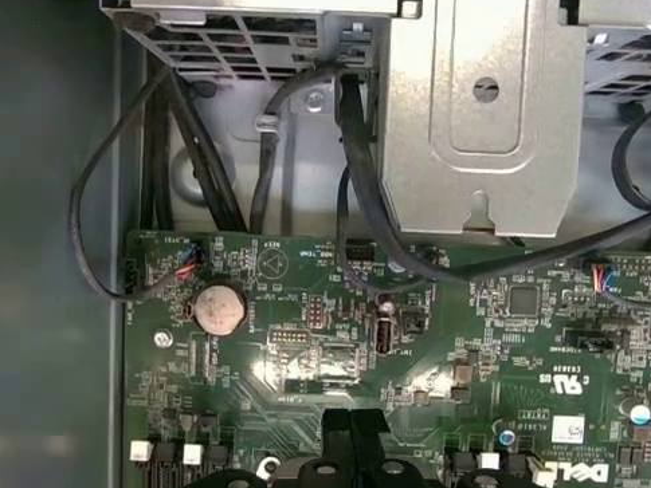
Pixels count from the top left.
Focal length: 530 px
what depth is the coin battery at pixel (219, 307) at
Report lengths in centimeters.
Looks like 21.2 centimeters.

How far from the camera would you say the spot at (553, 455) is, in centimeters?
22.4 centimeters.

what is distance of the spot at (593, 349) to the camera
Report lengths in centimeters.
Close to 21.5 centimeters.

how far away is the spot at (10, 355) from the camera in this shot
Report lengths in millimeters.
144 millimeters or so.

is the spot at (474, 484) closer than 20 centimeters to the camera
yes

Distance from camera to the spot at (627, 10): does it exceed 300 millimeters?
no

